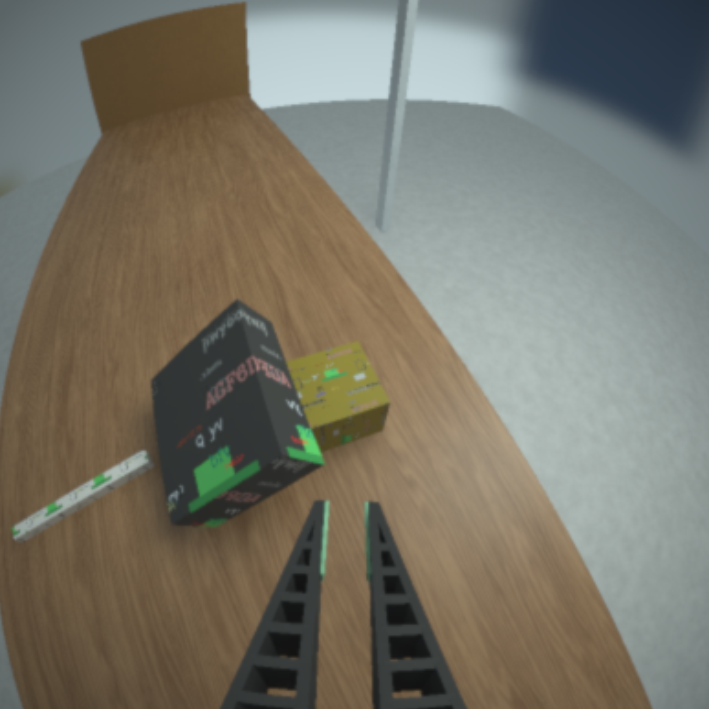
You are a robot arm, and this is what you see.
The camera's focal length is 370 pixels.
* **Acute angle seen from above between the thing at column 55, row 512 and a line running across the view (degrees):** 35
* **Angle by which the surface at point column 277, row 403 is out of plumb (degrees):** 33
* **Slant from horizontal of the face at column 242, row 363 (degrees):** 32
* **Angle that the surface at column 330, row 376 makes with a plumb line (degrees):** 90
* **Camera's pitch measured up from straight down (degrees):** 38
